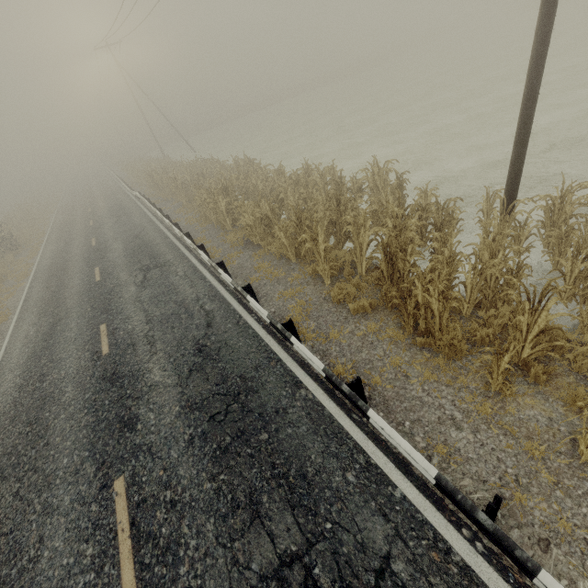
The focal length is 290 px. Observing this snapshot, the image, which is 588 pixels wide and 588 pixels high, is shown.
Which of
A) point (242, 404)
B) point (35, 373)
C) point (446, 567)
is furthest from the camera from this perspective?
point (35, 373)

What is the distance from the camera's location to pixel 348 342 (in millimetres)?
6355

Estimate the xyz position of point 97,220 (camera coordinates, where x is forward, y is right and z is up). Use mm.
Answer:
(21812, -14553, 5419)

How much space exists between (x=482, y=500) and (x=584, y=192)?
377 inches

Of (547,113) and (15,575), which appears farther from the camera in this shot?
(547,113)

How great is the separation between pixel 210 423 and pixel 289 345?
226 cm

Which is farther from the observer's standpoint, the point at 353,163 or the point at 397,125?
the point at 397,125

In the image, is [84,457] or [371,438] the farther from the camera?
[84,457]

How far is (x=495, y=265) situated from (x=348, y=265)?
3.51 m

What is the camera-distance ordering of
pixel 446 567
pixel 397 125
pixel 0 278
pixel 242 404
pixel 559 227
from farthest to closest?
1. pixel 397 125
2. pixel 0 278
3. pixel 559 227
4. pixel 242 404
5. pixel 446 567

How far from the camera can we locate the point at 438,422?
15.1 ft

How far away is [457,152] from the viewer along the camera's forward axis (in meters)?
13.9

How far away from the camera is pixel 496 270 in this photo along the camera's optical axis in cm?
543

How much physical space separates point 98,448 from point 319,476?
448 cm

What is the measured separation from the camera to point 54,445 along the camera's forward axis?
6.21m

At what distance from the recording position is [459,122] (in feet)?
57.1

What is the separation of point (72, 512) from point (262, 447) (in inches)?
134

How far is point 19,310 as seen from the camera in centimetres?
1306

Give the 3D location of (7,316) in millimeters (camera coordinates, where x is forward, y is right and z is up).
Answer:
(13109, -12761, -1004)

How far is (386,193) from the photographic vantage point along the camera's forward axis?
337 inches
